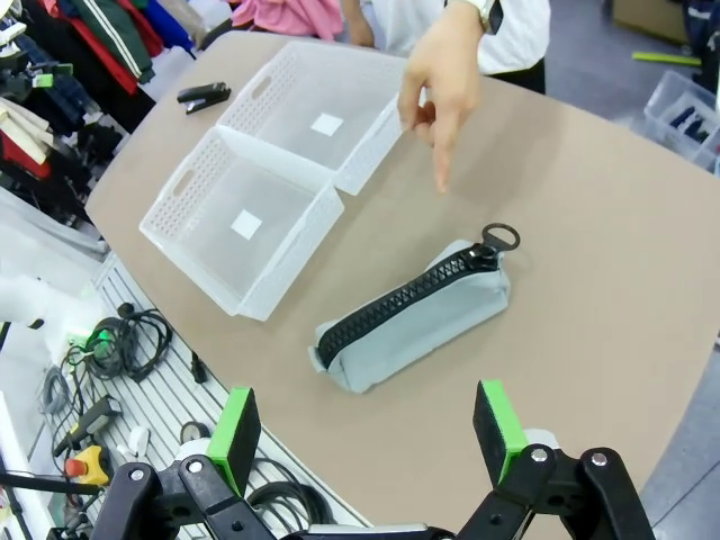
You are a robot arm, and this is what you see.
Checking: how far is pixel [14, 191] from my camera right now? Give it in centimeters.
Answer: 201.3
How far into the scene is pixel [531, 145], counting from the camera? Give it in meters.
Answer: 0.498
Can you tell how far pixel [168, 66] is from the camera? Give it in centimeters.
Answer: 279.4
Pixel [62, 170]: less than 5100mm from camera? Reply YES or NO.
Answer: YES
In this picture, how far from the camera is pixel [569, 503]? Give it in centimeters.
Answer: 8.5
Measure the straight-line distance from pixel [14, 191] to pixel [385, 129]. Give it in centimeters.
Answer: 283.4
